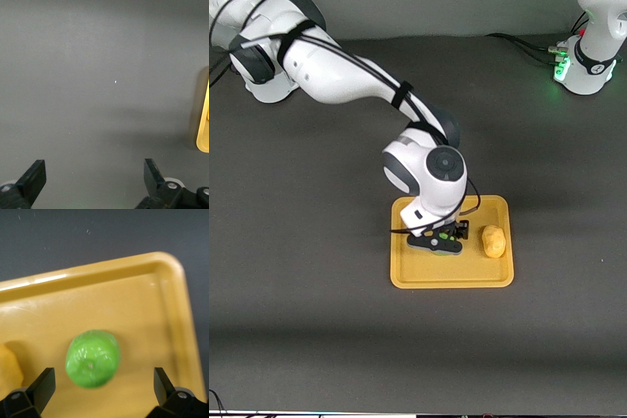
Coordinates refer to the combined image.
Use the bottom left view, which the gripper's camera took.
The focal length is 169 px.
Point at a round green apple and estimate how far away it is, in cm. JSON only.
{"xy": [93, 359], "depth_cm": 19.8}
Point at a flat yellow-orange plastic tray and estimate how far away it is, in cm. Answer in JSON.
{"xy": [176, 318], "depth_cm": 25.0}
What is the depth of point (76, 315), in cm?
26.6
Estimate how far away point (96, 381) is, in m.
0.199
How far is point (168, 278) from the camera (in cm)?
25.0
